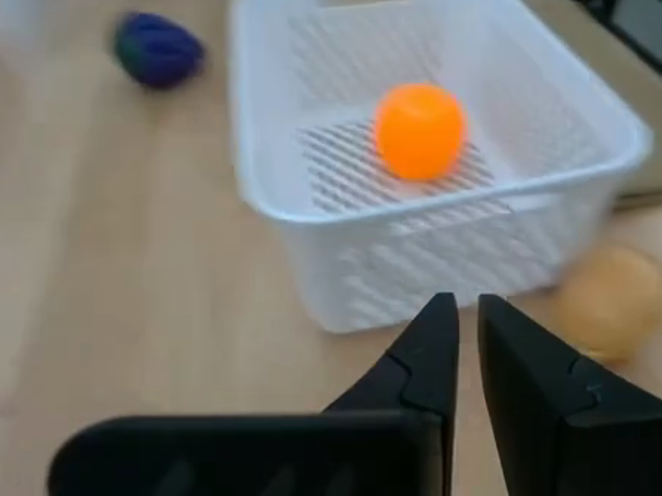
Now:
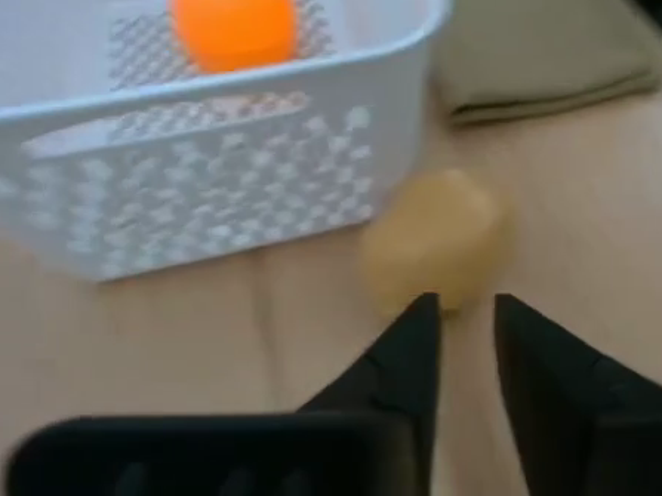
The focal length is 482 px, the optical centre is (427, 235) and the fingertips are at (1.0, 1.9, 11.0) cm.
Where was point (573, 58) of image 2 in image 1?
out of view
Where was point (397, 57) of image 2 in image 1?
[605, 172]
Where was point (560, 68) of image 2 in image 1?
out of view
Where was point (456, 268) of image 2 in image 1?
[635, 319]
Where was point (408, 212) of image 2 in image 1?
[592, 279]
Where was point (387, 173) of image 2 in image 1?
[566, 252]
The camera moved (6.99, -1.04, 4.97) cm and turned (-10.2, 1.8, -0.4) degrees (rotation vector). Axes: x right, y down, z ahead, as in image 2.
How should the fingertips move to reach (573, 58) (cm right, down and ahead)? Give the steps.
In image 1: out of view, so can't triangulate
Estimated depth ≈ 24.5 cm
Right of the camera = (x - centre x) · depth / focal length = (573 - 427) · 24.5 / 482 = 7.4 cm
Down from the camera = (y - centre y) · depth / focal length = (58 - 235) · 24.5 / 482 = -9.0 cm
Offset = (right, down, depth) - fingertips = (7.4, -9.0, 24.5) - (1.0, 1.9, 11.0) = (6.4, -10.9, 13.5) cm
Would closing now pinch that exact spot? no
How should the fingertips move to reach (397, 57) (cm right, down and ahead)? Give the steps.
In image 1: (605, 172)
Lens distortion: small
Without the rotation = (605, 172) rotated by (10.2, -1.8, 0.4) degrees = (595, 84)
Parallax in x = 595 - 397 = 198 px
Pixels from centre = 595 - 427 = 168 px
Depth = (focal length · move right - pixels from centre · move ahead) / parallax = (482 · 6.99 - 168 · 4.97) / 198 = (3369.18 - 834.96) / 198 = 2534.22 / 198 = 12.8 cm
Right of the camera = (x - centre x) · depth / focal length = (397 - 427) · 12.8 / 482 = -0.8 cm
Down from the camera = (y - centre y) · depth / focal length = (57 - 235) · 12.8 / 482 = -4.7 cm
Offset = (right, down, depth) - fingertips = (-0.8, -4.7, 12.8) - (1.0, 1.9, 11.0) = (-1.8, -6.6, 1.8) cm
Would closing now pinch that exact spot? no
